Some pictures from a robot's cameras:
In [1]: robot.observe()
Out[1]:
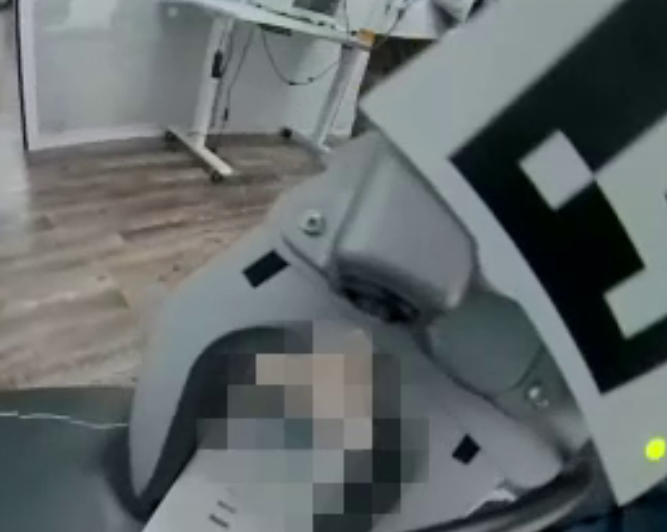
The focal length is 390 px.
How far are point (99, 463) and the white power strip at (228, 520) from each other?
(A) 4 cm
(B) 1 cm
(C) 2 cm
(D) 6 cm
(D)
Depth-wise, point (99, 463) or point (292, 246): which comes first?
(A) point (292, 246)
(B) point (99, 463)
(A)
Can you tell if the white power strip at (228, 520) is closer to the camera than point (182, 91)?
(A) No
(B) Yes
(B)
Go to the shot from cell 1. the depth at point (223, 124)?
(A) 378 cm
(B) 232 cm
(B)
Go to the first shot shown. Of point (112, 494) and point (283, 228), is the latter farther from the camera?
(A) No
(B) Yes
(A)
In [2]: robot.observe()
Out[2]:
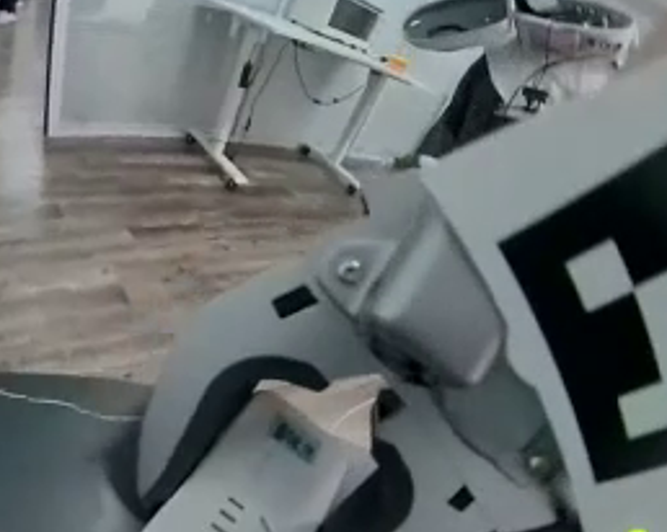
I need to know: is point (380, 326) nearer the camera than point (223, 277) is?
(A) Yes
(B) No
(A)
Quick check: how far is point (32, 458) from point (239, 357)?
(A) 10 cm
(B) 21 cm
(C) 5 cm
(A)
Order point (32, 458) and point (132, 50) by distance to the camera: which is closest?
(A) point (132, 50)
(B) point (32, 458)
(B)
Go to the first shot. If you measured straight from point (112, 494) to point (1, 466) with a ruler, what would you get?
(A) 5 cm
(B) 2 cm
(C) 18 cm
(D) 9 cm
(A)
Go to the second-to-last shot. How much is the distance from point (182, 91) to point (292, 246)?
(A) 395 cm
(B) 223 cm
(B)
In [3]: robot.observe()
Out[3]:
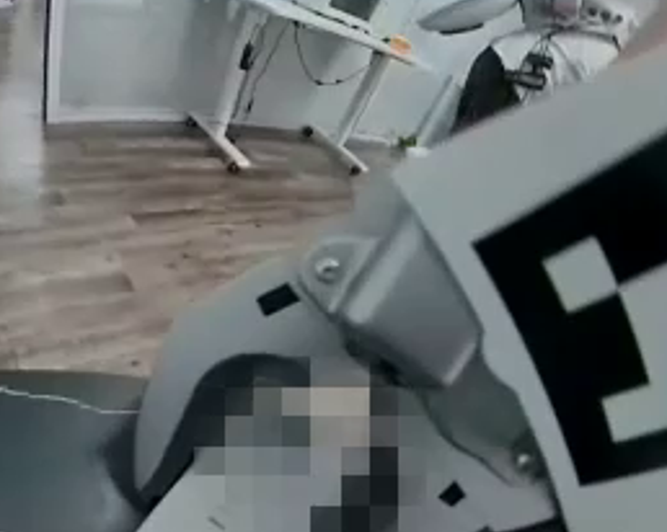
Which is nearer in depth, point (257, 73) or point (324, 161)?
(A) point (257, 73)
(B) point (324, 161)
(A)
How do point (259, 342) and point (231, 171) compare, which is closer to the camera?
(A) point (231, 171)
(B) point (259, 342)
(B)
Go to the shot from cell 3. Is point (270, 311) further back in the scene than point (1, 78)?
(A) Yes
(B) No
(B)
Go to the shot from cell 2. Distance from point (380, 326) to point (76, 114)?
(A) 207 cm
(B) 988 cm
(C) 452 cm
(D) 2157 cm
(A)
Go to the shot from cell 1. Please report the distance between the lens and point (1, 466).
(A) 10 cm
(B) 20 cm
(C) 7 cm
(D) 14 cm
(A)
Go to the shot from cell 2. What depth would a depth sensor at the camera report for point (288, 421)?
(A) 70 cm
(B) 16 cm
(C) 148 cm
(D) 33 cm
(B)
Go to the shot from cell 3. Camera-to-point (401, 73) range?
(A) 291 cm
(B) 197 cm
(A)
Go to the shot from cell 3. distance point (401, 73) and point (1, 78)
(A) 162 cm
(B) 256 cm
(B)
